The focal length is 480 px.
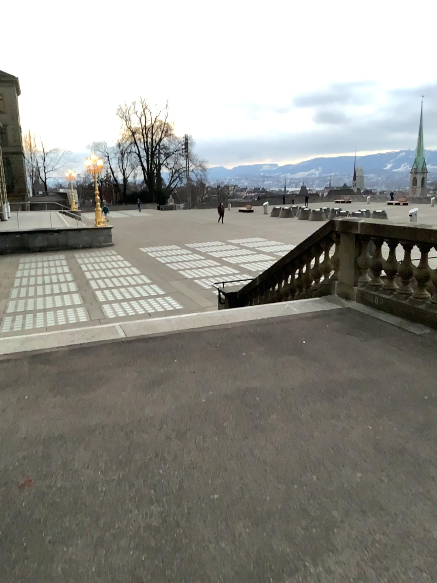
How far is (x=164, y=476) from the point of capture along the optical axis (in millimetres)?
2699

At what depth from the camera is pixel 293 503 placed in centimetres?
242

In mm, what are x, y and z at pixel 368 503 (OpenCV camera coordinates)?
(753, 1087, 2408)

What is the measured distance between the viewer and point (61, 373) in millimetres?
4266

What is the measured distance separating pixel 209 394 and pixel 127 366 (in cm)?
99

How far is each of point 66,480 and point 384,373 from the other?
8.69 ft

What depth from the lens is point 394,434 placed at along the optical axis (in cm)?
306

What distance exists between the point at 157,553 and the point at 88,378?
2.23 metres

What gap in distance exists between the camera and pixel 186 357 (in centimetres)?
462

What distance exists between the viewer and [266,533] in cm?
222

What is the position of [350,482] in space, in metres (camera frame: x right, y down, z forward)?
(0.71, 1.06, 2.58)

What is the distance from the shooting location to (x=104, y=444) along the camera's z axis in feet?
10.1

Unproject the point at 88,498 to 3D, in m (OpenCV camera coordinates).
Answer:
(-0.67, 1.11, 2.52)

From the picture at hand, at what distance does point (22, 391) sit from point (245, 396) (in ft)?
5.90

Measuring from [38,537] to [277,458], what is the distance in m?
1.33

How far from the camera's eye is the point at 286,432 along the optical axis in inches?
123

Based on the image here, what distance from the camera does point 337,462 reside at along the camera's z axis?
2775 mm
